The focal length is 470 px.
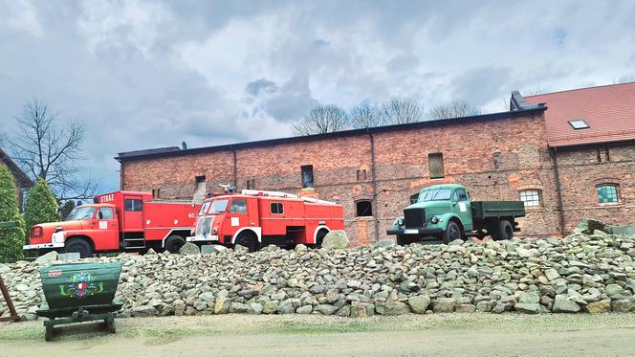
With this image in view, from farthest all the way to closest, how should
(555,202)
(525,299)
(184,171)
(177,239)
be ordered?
(184,171), (555,202), (177,239), (525,299)

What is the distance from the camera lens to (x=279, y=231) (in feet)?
56.2

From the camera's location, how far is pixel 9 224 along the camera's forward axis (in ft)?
30.6

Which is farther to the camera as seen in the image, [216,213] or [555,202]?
[555,202]

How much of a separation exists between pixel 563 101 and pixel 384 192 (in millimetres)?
12765

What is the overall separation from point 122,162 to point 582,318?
28.3 metres

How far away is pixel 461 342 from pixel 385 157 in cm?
1942

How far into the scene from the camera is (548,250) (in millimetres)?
11203

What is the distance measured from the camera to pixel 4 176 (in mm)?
19094

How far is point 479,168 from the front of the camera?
24.5 metres

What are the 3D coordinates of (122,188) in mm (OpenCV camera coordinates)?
(-12544, 616, 30219)

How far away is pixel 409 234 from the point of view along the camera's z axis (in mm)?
14664

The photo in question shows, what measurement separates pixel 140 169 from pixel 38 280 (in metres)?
18.2

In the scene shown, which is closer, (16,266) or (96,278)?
(96,278)

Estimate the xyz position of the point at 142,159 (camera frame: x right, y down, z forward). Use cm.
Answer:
(-1124, -122, 3002)

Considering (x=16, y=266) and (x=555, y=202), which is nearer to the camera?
(x=16, y=266)

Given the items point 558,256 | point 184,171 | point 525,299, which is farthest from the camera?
point 184,171

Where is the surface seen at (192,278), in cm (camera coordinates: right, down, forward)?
(-305, 245, 1145)

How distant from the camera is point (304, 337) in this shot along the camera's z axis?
24.6 ft

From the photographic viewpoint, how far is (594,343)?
653 centimetres

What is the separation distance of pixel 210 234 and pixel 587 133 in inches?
775

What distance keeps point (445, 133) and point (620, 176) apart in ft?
27.8

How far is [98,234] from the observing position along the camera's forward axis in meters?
16.9
